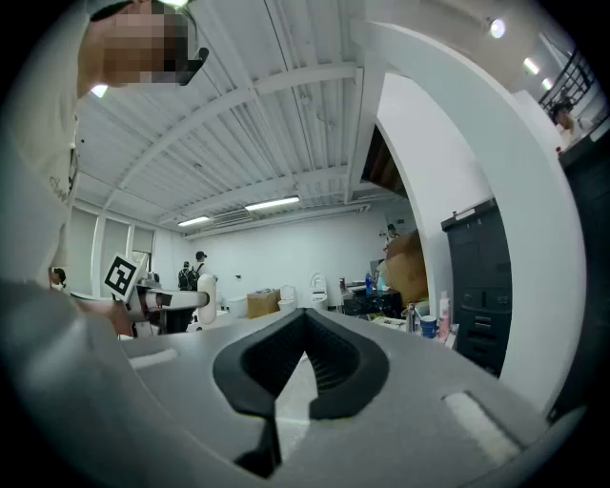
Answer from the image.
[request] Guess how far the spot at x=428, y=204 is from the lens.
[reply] Roughly 94.9 centimetres from the viewpoint.
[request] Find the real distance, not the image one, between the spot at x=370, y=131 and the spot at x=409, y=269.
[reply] 161.6 centimetres
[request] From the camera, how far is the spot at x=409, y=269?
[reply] That's 112.7 centimetres.
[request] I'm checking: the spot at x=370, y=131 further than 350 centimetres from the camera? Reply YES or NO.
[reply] NO
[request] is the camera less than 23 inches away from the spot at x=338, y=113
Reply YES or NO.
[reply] NO
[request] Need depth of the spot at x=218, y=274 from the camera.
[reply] Close to 399.5 centimetres.
